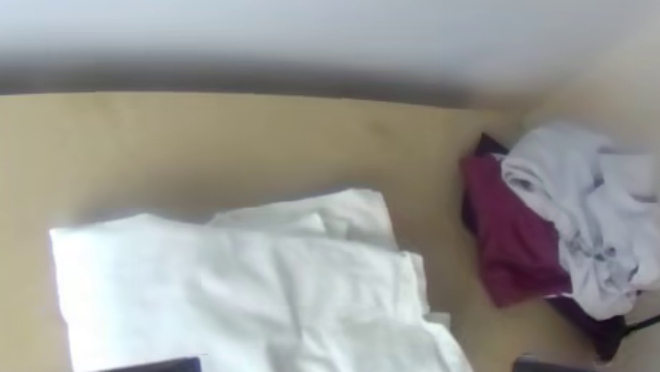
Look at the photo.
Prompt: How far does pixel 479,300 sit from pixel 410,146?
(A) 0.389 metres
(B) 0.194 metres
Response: (B)

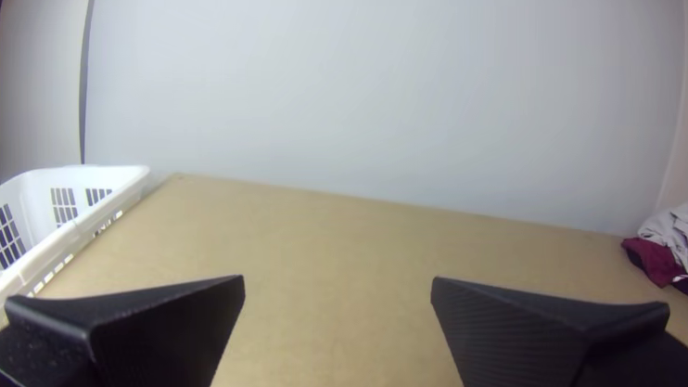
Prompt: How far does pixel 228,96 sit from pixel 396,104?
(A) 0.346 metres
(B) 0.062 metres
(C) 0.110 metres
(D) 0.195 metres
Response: (A)

